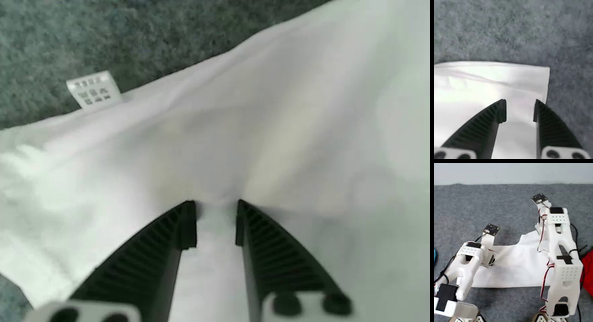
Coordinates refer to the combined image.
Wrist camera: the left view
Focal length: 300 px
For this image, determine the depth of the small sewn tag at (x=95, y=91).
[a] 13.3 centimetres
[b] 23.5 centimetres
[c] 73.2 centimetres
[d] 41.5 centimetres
a
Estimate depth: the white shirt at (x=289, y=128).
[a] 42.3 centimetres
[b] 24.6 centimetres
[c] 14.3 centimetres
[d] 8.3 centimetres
c
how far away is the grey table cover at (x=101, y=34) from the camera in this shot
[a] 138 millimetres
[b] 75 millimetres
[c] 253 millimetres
a
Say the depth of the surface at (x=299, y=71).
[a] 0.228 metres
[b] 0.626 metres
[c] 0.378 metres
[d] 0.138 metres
d
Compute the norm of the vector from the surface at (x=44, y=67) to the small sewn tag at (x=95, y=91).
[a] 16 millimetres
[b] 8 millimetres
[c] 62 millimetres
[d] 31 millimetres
d
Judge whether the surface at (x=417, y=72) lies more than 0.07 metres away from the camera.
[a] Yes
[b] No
a
